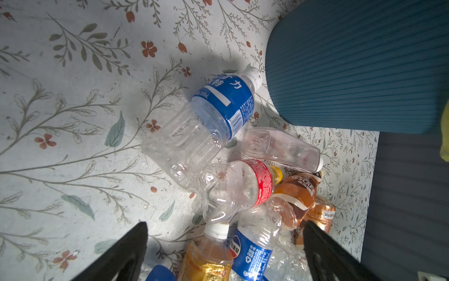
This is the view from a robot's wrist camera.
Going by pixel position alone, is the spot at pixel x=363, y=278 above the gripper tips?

no

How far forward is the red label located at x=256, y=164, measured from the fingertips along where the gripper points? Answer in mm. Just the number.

118

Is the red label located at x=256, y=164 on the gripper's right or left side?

right

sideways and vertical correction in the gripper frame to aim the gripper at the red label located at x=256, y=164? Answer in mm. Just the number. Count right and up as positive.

[46, -36]

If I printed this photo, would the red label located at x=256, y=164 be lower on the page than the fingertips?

no

